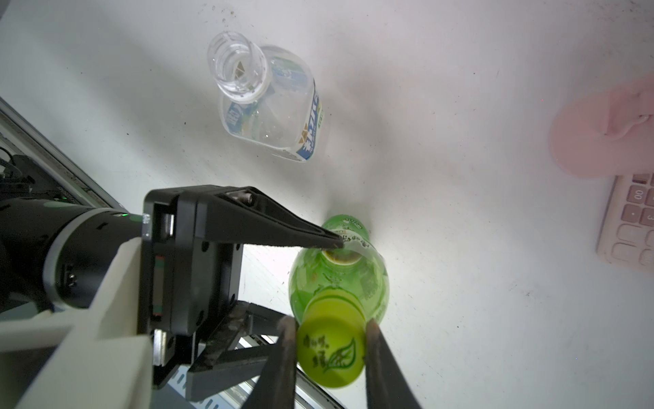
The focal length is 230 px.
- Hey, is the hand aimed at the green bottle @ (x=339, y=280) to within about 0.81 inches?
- Yes
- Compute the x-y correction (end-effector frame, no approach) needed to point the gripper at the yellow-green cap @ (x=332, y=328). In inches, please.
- 0.0 inches right / 0.3 inches up
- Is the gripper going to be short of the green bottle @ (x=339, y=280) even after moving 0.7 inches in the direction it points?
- Yes
